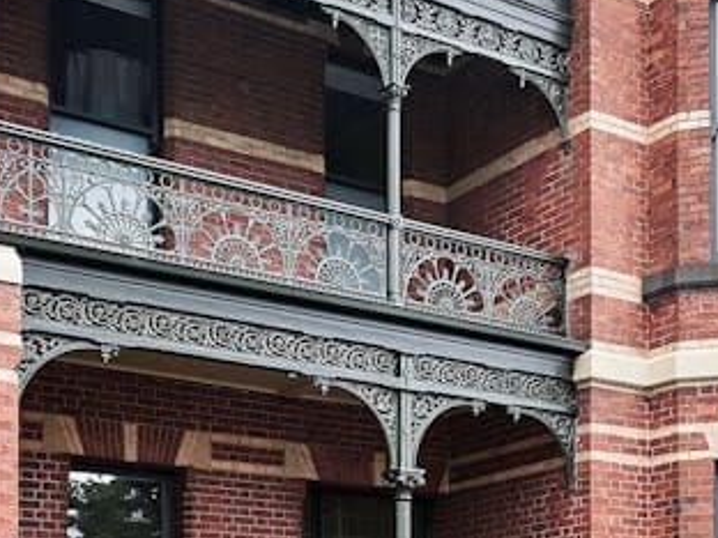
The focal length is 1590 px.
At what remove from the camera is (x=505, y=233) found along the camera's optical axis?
14.6 metres

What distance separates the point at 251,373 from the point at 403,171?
310 cm

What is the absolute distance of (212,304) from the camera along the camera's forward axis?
37.6 feet

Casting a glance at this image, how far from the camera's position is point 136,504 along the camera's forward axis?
13.1 meters

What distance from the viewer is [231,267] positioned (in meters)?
11.7

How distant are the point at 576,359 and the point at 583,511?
1.29 m

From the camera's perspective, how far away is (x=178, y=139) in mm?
13234

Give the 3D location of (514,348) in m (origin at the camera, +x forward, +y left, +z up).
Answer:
(13.13, -1.30, -0.66)

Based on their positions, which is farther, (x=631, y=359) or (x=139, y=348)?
(x=631, y=359)

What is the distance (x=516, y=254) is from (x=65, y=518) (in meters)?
4.28

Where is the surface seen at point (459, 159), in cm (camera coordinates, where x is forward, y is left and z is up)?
(1535, -98, 105)

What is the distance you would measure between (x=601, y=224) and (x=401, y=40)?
2.36 metres

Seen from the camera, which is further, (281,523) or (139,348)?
(281,523)

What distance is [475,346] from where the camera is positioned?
42.2ft

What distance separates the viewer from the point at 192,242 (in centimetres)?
1181

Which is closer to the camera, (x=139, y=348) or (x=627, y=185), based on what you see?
(x=139, y=348)

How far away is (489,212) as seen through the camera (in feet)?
48.6

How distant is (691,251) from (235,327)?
4.23m

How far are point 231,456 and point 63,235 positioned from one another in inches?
122

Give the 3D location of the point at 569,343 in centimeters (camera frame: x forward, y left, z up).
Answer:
(1327, -178, -63)

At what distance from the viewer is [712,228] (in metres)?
13.5
